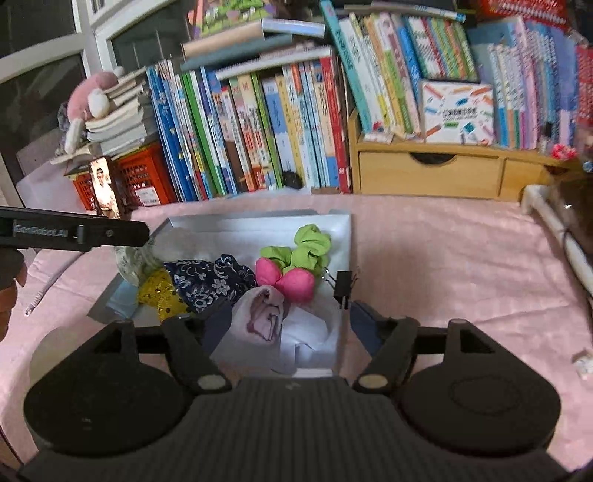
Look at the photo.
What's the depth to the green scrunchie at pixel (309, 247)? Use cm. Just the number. 27.6
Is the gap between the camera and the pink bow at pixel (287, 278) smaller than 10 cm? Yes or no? No.
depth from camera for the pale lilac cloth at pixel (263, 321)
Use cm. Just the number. 22.6
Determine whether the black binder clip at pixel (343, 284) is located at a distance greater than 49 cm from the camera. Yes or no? No.
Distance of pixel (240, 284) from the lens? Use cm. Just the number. 26.7
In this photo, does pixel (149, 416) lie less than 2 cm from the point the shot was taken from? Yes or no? No.
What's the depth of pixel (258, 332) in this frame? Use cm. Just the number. 22.2
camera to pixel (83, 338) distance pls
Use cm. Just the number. 27.6
